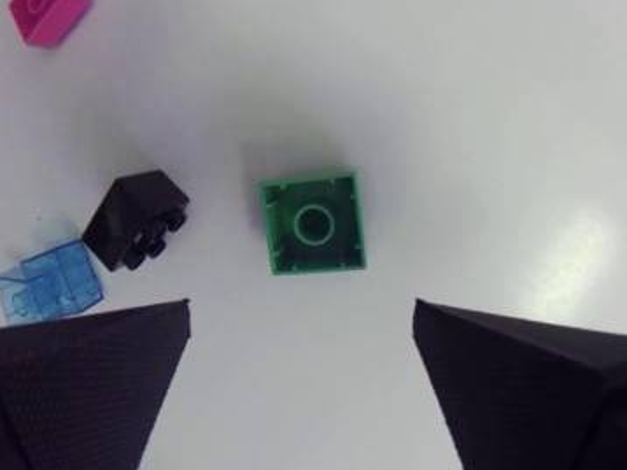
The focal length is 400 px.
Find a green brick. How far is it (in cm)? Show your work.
Position in the image: (309, 202)
Opposite edges: (307, 176), (318, 270)
Apparent size = sqrt((318 - 307)**2 + (270 - 176)**2) = 95 px
Actual size ~ 3.3 cm
Distance = focal length * actual size / apparent size = 400 * 3.3 / 95 = 13.9 cm
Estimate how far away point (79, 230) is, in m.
0.173
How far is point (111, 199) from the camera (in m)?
0.132
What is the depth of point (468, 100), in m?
0.133
